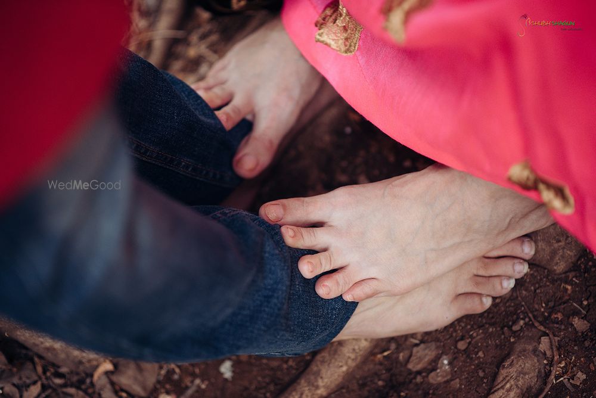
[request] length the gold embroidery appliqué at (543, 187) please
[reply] Roughly 4.8 cm.
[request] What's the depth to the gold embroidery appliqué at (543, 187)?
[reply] Roughly 37.9 cm.
